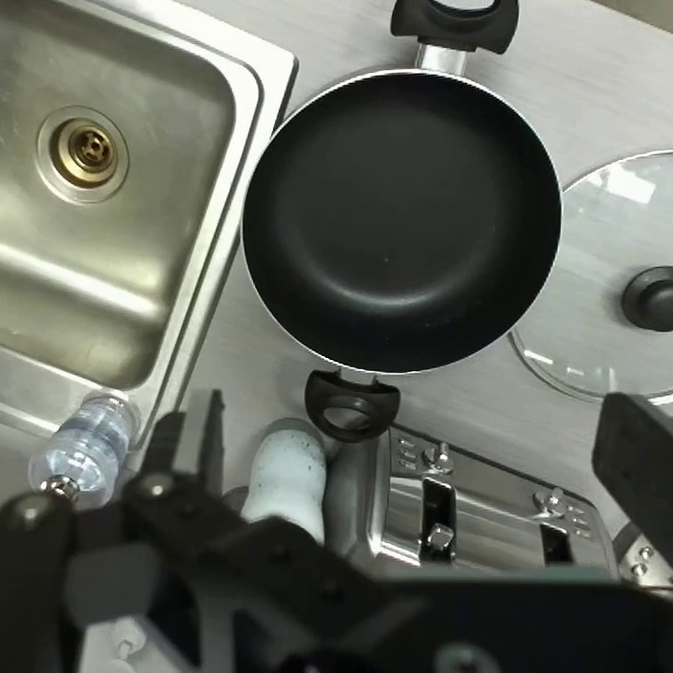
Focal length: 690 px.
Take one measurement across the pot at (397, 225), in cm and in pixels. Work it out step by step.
True size: about 25.1 cm
Edge pixels: (241, 225), (548, 154)
Apparent size = sqrt((548 - 241)^2 + (225 - 154)^2) = 315 px
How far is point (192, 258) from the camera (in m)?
0.696
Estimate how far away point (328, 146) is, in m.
0.622
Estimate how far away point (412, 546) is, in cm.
60.6
